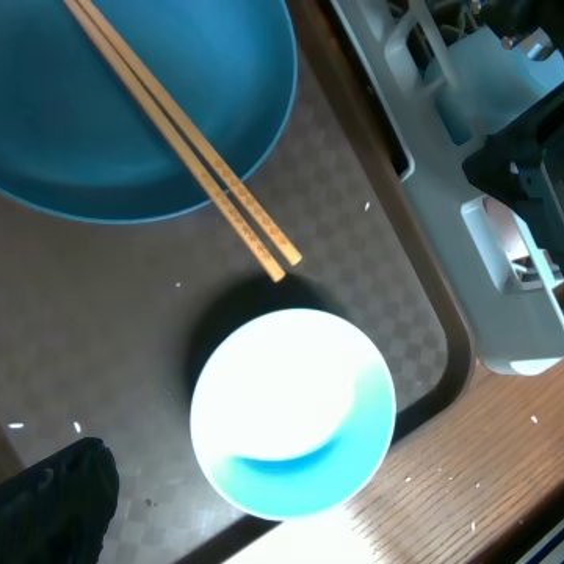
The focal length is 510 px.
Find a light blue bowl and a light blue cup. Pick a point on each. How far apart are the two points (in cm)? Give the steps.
Light blue bowl: pixel (19, 99), depth ≈ 29.7 cm
Light blue cup: pixel (290, 488), depth ≈ 31.6 cm
Offset in the image plane ≈ 28.4 cm
Depth offset = 31.6 − 29.7 = 1.9 cm
Straight-line distance = √(offset in the image plane² + depth offset²) = √(28.4² + 1.9²) = 28.5 cm
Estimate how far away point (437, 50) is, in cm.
29.2
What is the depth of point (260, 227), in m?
0.28
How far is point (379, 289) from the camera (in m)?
0.36
